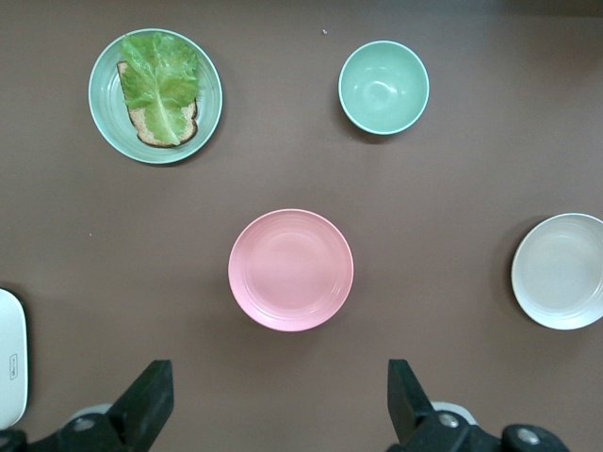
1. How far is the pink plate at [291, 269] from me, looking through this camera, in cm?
60.1 cm.
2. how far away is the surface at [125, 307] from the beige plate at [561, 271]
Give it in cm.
72.7 cm.
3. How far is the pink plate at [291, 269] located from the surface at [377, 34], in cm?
40.0 cm.
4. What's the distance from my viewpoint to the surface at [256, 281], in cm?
59.9 cm.
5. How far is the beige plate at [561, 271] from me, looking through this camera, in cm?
60.8 cm.
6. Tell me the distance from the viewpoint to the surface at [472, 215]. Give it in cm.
60.5 cm.
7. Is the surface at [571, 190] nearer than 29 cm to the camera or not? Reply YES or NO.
NO.
